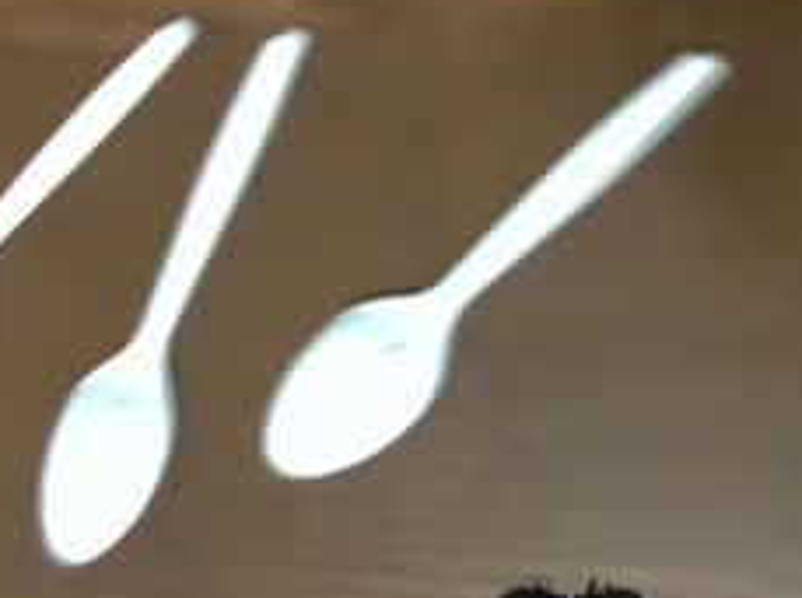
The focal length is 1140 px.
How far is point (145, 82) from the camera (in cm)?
34.8
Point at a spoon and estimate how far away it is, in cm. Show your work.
Position in the image: (362, 379)
Edges: (274, 470), (690, 54)
Apparent span = sqrt((690 - 274)**2 + (470 - 54)**2) = 588 px
Actual span ~ 16.8 cm
Distance = focal length * actual span / apparent span = 1140 * 16.8 / 588 = 32.6 cm
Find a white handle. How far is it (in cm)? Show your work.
Position in the image: (628, 134)
Edges: (443, 297), (713, 58)
Apparent span = sqrt((713 - 443)**2 + (297 - 58)**2) = 361 px
Actual span ~ 10.2 cm
Distance = focal length * actual span / apparent span = 1140 * 10.2 / 361 = 32.2 cm
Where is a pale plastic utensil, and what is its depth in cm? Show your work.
Position in the image: (113, 435)
Edges: (55, 556), (300, 68)
Apparent span = sqrt((300 - 55)**2 + (556 - 68)**2) = 546 px
Actual span ~ 16.2 cm
Distance = focal length * actual span / apparent span = 1140 * 16.2 / 546 = 33.8 cm
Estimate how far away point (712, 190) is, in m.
0.316
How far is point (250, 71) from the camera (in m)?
0.343
